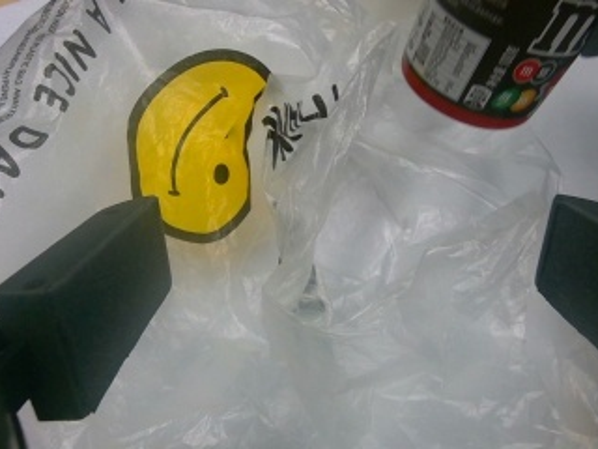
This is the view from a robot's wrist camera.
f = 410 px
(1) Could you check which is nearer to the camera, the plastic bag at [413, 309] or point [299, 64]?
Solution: Comparing the plastic bag at [413, 309] with point [299, 64], the nearer to the camera is the plastic bag at [413, 309].
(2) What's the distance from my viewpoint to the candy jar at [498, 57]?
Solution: Relative to the camera, the candy jar at [498, 57] sits at a depth of 14.1 cm.
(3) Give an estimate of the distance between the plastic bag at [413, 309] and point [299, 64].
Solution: Taking depth into account, the plastic bag at [413, 309] and point [299, 64] are 15.8 cm apart.
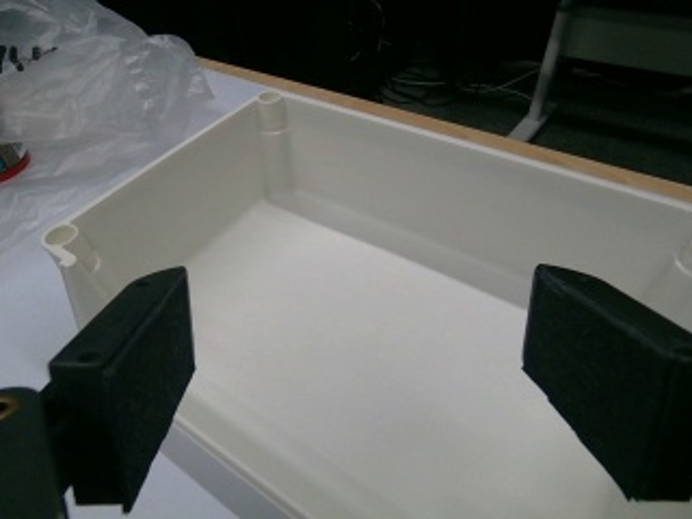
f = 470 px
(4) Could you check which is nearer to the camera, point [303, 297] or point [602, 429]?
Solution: Comparing point [303, 297] with point [602, 429], the nearer to the camera is point [602, 429].
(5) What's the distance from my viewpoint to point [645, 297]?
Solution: Relative to the camera, point [645, 297] sits at a depth of 26.8 cm.
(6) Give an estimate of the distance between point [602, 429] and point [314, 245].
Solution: Taking depth into account, point [602, 429] and point [314, 245] are 27.0 cm apart.
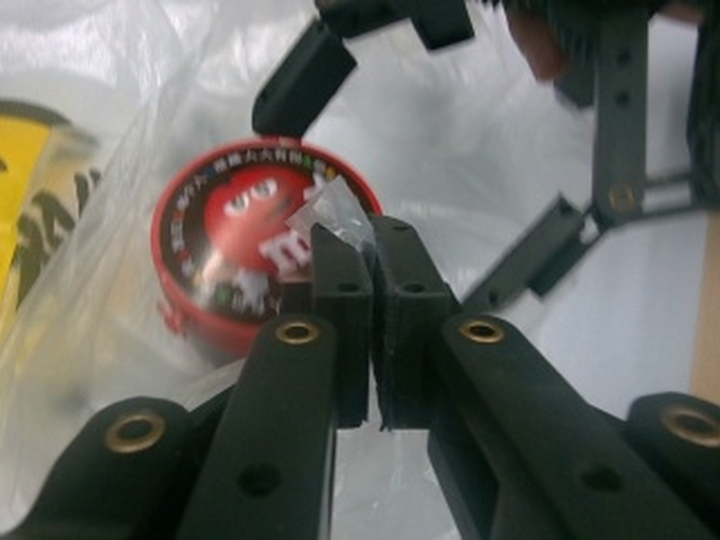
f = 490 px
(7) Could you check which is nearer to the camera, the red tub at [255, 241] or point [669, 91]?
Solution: Comparing the red tub at [255, 241] with point [669, 91], the nearer to the camera is the red tub at [255, 241].
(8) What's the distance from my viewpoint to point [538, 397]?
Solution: Relative to the camera, point [538, 397] sits at a depth of 6.2 cm.
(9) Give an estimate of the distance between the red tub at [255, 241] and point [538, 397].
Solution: Taking depth into account, the red tub at [255, 241] and point [538, 397] are 7.6 cm apart.
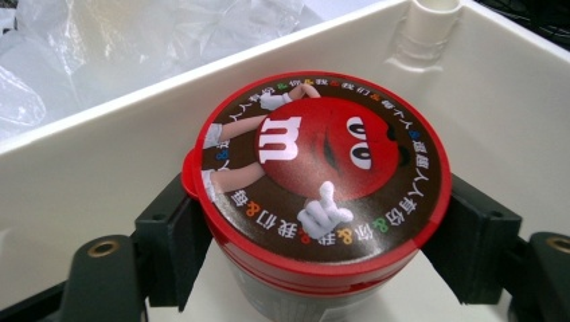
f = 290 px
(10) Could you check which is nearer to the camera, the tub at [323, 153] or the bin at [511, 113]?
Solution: Comparing the tub at [323, 153] with the bin at [511, 113], the nearer to the camera is the tub.
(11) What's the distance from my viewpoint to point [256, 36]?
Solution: Relative to the camera, point [256, 36] sits at a depth of 22.4 cm.
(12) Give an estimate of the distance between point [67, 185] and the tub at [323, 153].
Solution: Taking depth into account, point [67, 185] and the tub at [323, 153] are 7.8 cm apart.
